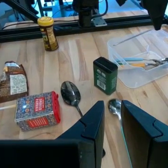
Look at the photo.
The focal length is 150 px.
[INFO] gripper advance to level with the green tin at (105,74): 23.5 cm
